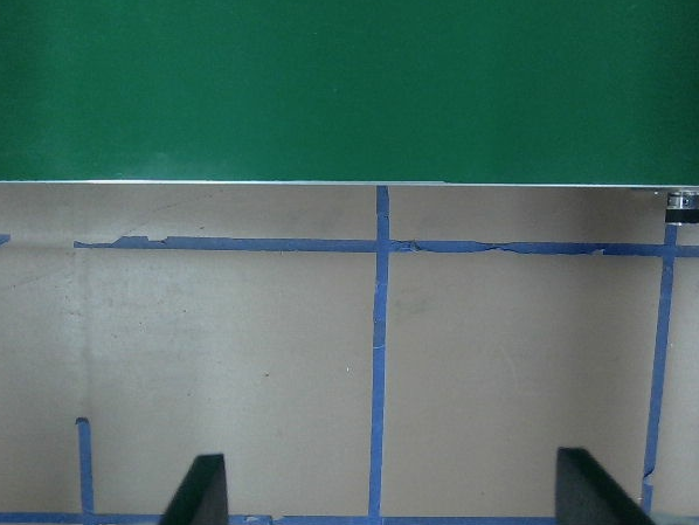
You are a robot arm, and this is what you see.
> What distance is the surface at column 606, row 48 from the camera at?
35.7 centimeters.
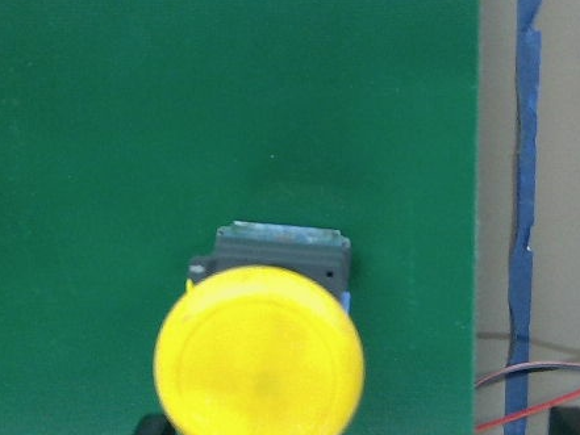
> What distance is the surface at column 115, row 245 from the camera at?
18.0 centimeters.
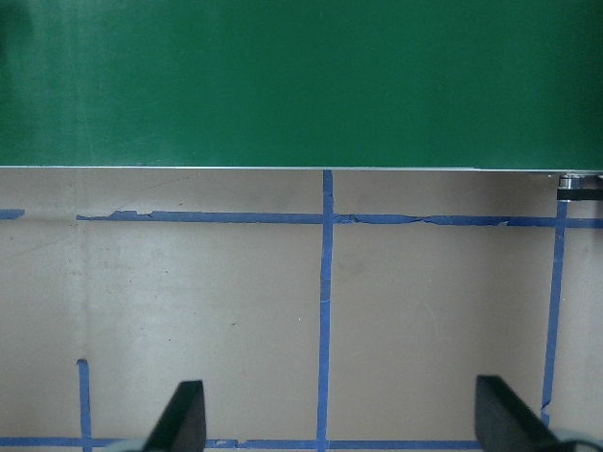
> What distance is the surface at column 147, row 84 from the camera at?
36.0 centimeters.
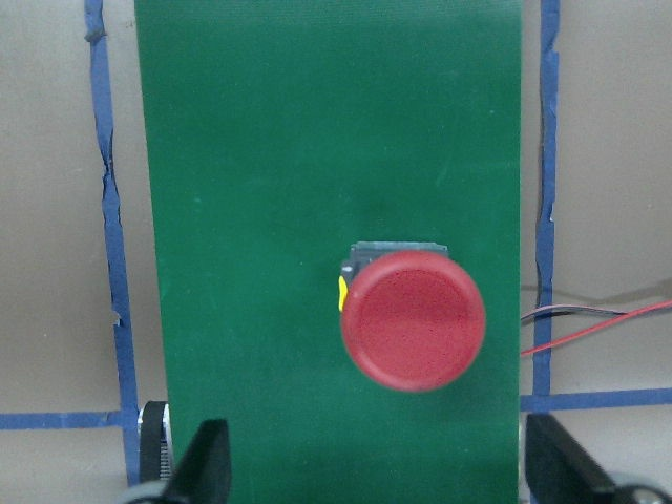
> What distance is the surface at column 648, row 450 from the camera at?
28.5 centimeters.
